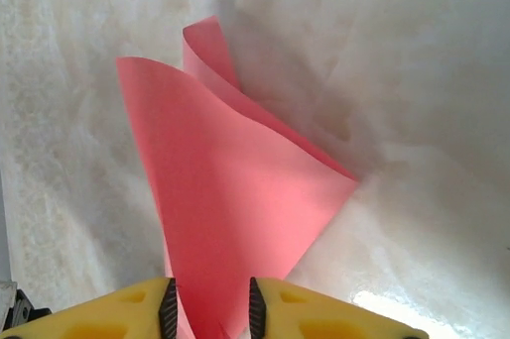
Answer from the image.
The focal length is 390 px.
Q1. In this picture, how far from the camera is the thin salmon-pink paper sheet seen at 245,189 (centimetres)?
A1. Its depth is about 14.0 cm.

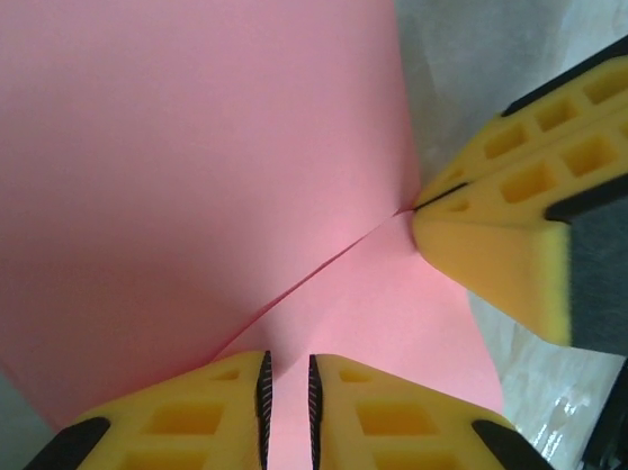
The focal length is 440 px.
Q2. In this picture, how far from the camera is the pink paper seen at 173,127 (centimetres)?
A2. Its depth is about 7.7 cm.

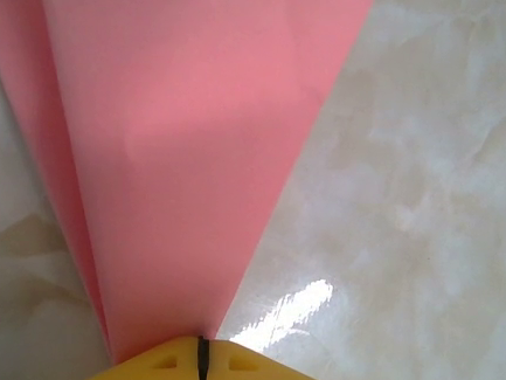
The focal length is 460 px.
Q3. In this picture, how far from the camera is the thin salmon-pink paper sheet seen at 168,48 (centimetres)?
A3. Its depth is about 8.4 cm.

